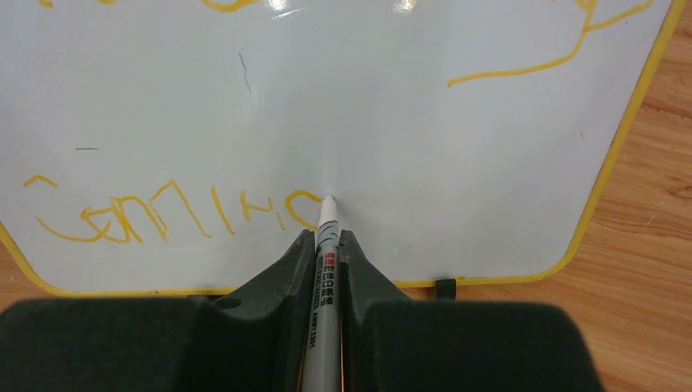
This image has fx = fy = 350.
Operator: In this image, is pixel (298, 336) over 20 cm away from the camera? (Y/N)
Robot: N
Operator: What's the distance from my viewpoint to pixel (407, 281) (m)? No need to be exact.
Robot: 0.23
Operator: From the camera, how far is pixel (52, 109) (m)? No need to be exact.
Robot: 0.16
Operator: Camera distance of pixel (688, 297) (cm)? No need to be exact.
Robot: 26
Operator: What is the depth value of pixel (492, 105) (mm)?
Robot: 169
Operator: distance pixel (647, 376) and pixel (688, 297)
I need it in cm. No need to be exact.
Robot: 7
